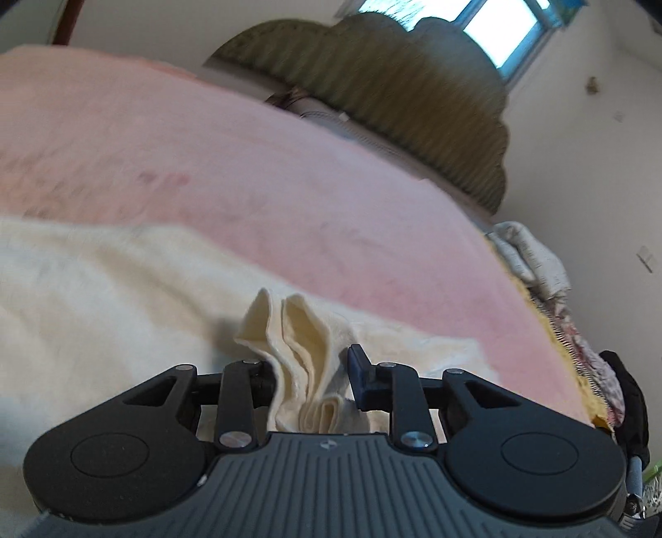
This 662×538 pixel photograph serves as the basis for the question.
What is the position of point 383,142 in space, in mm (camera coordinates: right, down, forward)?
(278, -683, 1431)

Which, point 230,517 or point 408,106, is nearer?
point 230,517

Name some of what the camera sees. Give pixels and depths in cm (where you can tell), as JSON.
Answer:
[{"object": "pink bedspread", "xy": [247, 166], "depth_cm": 32.0}, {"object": "bright window", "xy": [504, 33]}, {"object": "olive ribbed headboard", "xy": [393, 82], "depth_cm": 122.4}]

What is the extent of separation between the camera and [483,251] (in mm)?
692

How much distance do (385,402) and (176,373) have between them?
71 millimetres

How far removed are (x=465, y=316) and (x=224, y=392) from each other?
35.5 centimetres

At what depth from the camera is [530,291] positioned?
0.917m

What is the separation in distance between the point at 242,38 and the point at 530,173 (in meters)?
2.128

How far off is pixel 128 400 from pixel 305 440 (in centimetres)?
5.2

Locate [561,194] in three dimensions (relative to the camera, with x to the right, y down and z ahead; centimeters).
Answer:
(168.0, -60.4, 169.5)

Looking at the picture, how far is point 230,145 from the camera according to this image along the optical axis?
1.087 ft

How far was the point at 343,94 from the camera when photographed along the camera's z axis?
122.8 cm

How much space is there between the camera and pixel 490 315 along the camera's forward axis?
42.8cm

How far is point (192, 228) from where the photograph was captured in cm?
20.9

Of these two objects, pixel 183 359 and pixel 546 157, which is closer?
pixel 183 359

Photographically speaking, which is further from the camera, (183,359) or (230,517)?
(183,359)

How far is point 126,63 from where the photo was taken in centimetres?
33.5

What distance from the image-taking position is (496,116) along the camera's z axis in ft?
4.832
